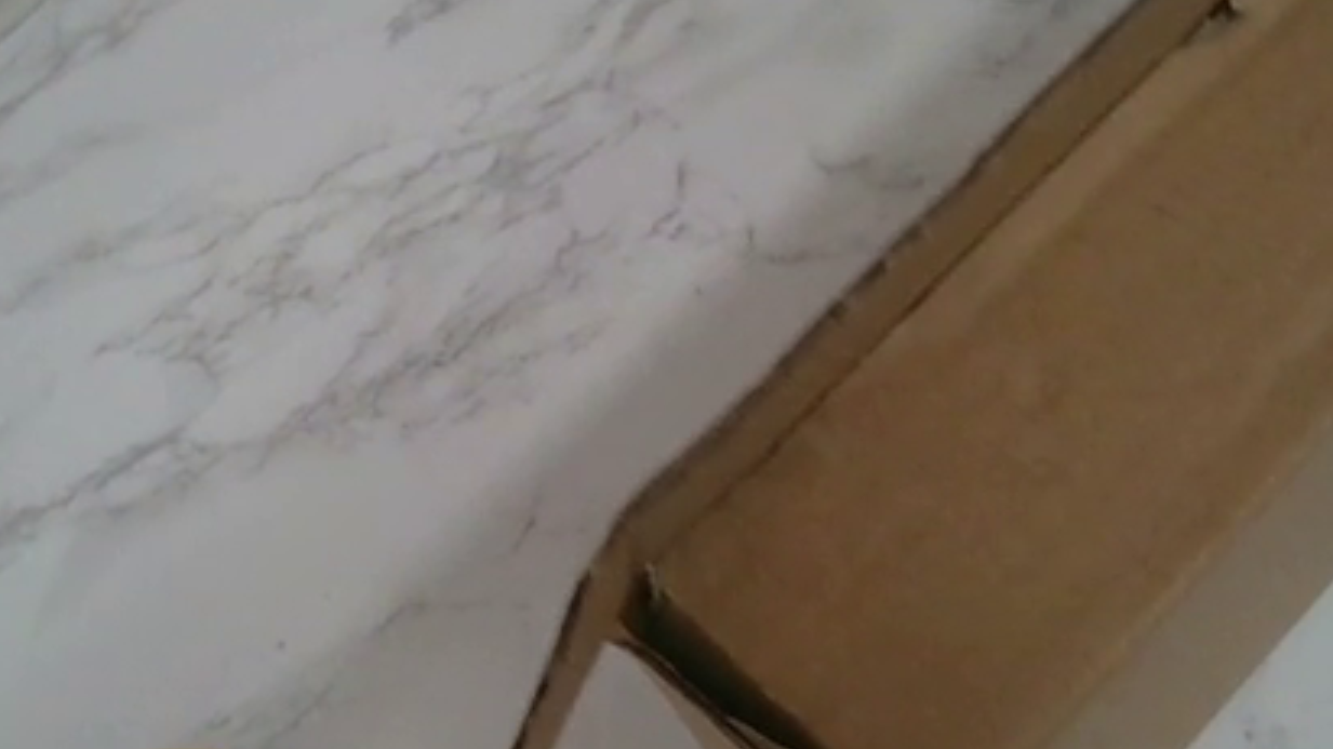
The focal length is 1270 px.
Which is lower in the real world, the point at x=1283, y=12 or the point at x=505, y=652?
The point at x=505, y=652.
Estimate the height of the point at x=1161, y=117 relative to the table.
15.6 cm.
